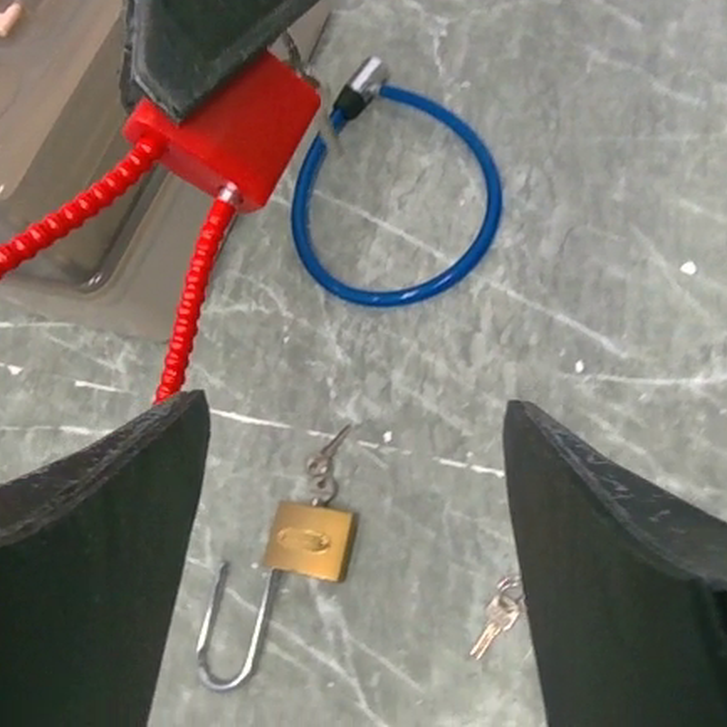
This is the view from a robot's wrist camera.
<question>Suppose the image is mirrored so that its top and bottom trade places. Is the key @ (504, 608) then on the right or left side?</question>
<answer>right</answer>
<question>When the wrist drifts right in the image from above the key @ (504, 608), is it going away from or toward the lock?</question>
<answer>away from</answer>
